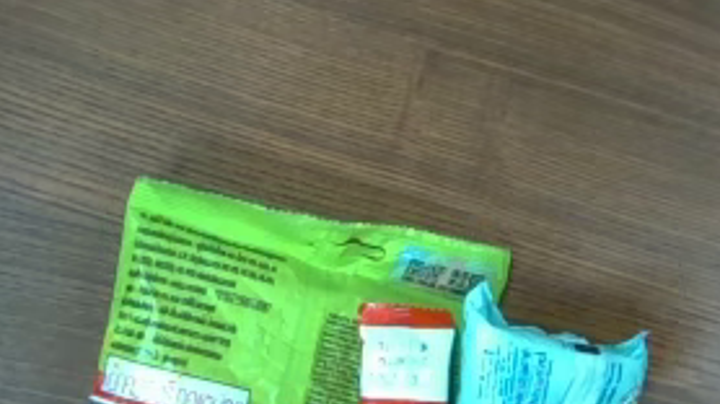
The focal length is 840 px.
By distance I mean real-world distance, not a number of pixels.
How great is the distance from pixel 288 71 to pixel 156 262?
8.8 centimetres

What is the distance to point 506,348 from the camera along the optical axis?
28.9 cm

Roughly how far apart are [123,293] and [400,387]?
0.321 feet

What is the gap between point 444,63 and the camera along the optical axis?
331 mm

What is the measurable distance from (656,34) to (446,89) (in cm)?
9.8

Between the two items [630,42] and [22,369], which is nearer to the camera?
[22,369]

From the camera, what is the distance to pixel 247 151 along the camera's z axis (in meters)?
0.311

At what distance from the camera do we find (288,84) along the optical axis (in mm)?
316

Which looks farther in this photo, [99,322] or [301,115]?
[301,115]

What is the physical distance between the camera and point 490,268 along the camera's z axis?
317 mm

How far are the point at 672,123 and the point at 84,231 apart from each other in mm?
239

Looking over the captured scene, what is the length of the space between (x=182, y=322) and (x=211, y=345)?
1.2 centimetres

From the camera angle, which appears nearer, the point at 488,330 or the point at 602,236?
the point at 488,330

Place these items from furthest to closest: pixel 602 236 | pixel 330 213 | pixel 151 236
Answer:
pixel 602 236 > pixel 330 213 > pixel 151 236

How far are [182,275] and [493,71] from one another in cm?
14.7

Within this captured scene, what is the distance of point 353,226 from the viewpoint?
0.298 m

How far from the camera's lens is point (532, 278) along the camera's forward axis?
0.334 meters

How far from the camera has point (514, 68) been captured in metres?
0.338

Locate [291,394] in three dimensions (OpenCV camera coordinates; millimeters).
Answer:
(-23, 65, 285)

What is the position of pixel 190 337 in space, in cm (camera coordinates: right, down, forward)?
(-5.6, 4.5, 27.8)

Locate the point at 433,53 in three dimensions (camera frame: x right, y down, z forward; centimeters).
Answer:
(2.9, -5.9, 33.1)

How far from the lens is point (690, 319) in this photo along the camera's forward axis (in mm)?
349

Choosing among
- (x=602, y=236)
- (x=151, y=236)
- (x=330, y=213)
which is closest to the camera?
(x=151, y=236)
